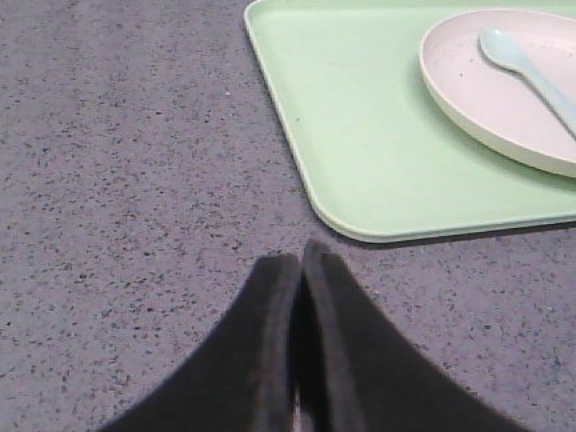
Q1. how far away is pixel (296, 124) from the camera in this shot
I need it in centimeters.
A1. 42.3 centimeters

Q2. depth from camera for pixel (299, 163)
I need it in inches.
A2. 14.8 inches

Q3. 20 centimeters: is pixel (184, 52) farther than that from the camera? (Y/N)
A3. Y

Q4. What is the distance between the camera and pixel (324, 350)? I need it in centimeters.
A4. 8.7 centimeters

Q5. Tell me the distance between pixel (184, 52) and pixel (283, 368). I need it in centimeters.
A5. 41.7 centimeters

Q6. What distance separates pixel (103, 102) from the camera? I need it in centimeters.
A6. 42.1 centimeters

